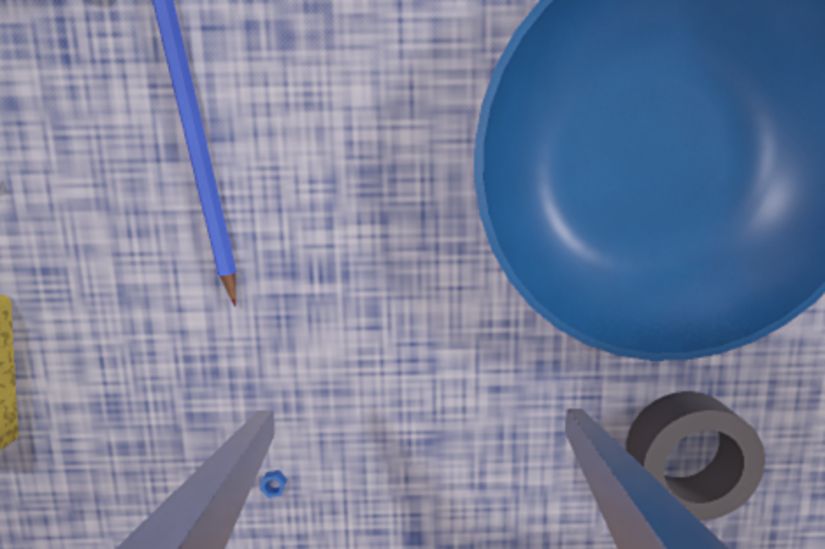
Relative to the hand, does the bowl at pixel 680,148 fall on the left or right?
right
would 4 inches of forward travel leave the gripper short of the pencil at pixel 190,116
Write 1 for yes and 0 for no.
0
Which direction and how far sideways to align the fingertips with the nut at pixel 269,488? Measure in inches.
left: 2.5
What horizontal-and-vertical displacement aligns the gripper with the pencil at pixel 190,116? Measure in inches.
left: 3.3 / up: 3.4
